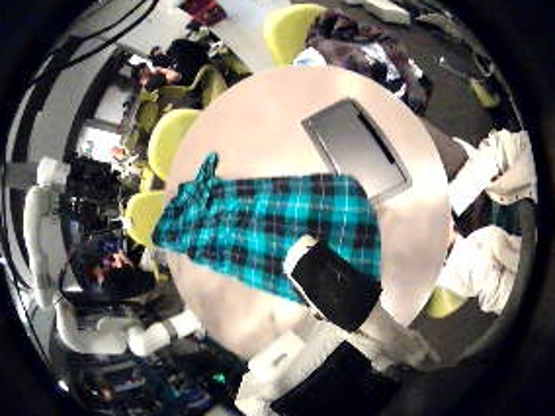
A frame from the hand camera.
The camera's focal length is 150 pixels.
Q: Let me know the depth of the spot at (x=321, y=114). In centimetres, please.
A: 29 centimetres
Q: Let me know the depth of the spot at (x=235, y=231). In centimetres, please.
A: 34 centimetres
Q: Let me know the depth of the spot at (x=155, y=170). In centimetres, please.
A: 60 centimetres
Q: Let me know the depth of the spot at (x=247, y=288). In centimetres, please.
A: 34 centimetres
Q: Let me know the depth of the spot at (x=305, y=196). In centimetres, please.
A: 26 centimetres
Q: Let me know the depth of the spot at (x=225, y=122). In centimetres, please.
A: 42 centimetres
